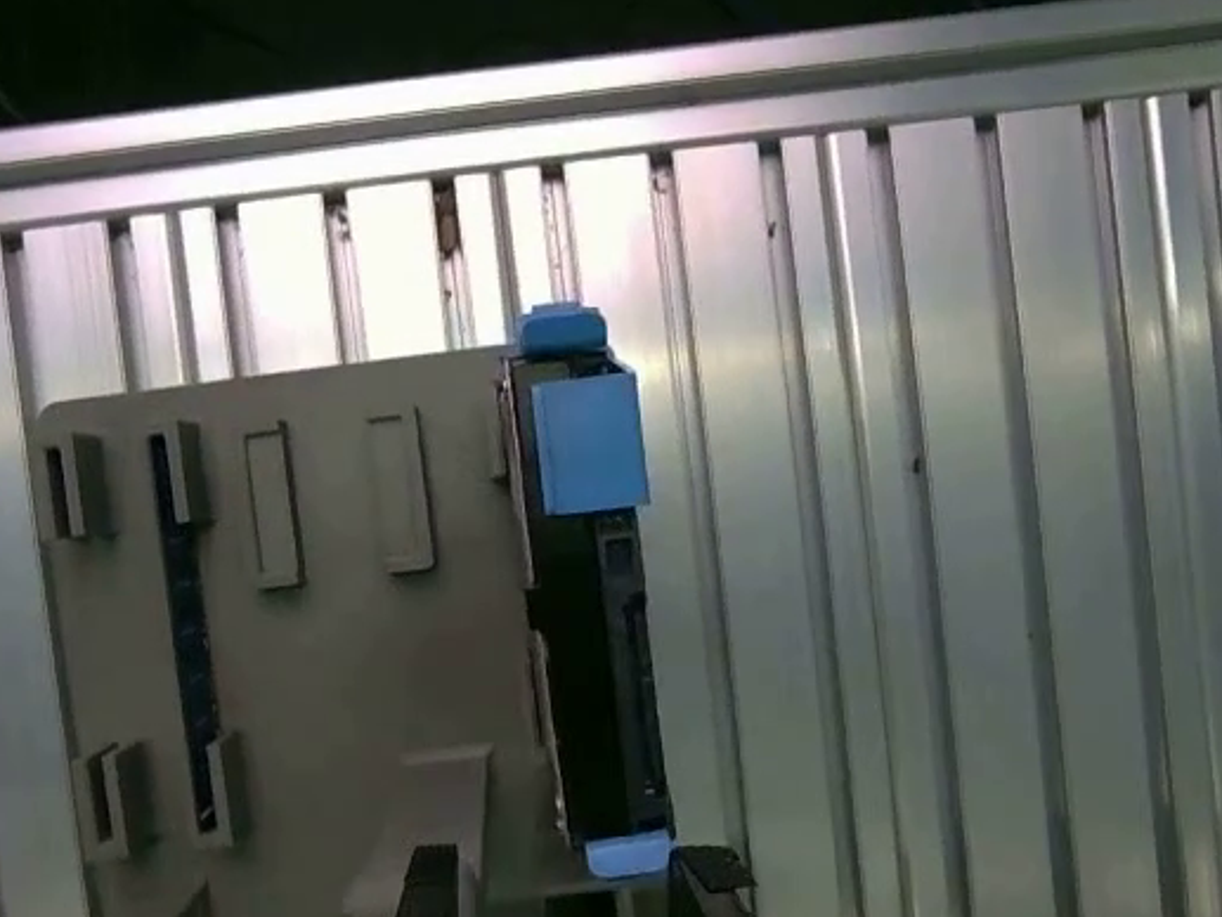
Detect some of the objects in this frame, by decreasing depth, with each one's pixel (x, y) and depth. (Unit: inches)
- dark blue circuit board: [190, 636], 12.7 in
- black and blue module: [582, 478], 7.2 in

